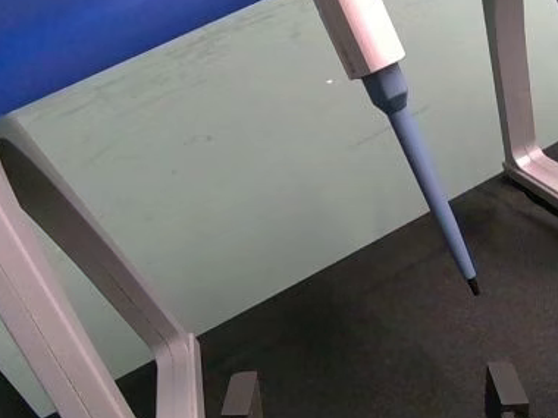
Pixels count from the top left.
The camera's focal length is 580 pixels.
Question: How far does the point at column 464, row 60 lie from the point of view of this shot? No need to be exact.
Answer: It's roughly 29 in from the lens.

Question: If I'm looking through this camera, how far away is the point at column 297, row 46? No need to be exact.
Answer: The point at column 297, row 46 sits about 27 in away.

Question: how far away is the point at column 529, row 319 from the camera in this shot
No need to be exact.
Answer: The camera is 12 in from the point at column 529, row 319.

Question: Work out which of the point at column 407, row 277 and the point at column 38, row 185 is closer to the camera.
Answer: Pretty sure it's the point at column 38, row 185.

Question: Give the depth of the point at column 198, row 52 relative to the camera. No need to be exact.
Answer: About 26 in.

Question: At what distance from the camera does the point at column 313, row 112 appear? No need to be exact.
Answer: Roughly 28 in from the viewpoint.

